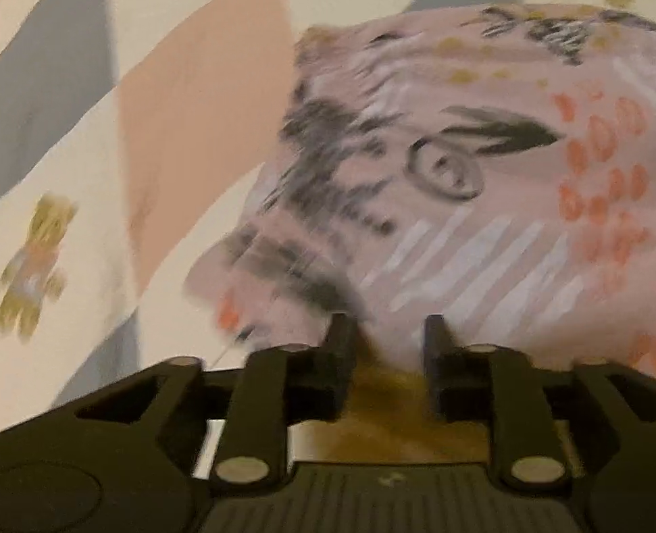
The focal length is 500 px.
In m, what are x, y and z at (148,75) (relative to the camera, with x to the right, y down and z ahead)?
(-0.110, -0.110, 0.271)

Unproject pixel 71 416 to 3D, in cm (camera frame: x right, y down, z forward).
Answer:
(-4.1, 2.5, 7.0)

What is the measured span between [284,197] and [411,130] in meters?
0.060

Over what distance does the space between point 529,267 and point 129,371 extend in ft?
0.606

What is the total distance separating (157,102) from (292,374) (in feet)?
0.708

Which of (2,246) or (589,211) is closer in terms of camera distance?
(589,211)

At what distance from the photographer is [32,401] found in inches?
9.10

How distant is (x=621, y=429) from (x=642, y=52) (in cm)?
20.3

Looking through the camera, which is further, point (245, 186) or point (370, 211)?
point (245, 186)

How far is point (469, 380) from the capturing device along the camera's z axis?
0.094 m

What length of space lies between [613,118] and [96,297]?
0.845ft

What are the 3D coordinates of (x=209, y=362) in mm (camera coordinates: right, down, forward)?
(-52, 43, 213)

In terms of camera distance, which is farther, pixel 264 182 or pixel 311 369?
pixel 264 182

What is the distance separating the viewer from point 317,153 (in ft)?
0.686

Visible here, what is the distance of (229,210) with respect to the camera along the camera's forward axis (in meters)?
0.235

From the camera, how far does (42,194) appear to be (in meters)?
0.261

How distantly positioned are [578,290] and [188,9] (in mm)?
273

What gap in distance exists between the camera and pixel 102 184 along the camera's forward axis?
0.843 ft

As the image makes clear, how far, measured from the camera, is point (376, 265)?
0.598 feet

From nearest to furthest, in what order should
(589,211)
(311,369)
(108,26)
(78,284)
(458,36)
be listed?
(311,369)
(589,211)
(458,36)
(78,284)
(108,26)

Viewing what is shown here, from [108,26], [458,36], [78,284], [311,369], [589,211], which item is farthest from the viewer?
[108,26]

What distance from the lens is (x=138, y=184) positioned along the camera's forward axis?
0.831 feet

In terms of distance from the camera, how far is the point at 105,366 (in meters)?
0.229
